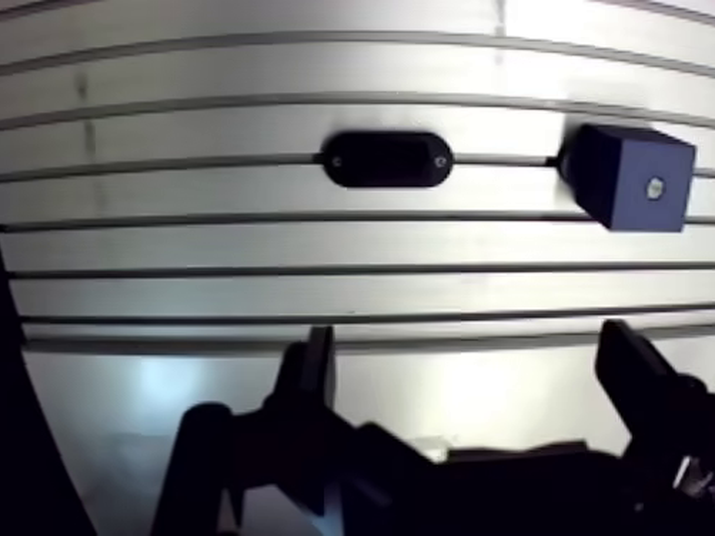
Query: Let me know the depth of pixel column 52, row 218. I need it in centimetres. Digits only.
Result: 44.8
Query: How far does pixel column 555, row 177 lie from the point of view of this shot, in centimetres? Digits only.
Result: 45.3
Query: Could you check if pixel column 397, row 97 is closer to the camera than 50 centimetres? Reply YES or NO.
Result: YES
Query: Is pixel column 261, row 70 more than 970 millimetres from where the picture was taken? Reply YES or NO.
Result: NO
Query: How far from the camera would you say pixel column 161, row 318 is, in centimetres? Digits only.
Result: 49.9
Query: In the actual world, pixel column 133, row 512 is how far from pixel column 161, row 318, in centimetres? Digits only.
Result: 28.4
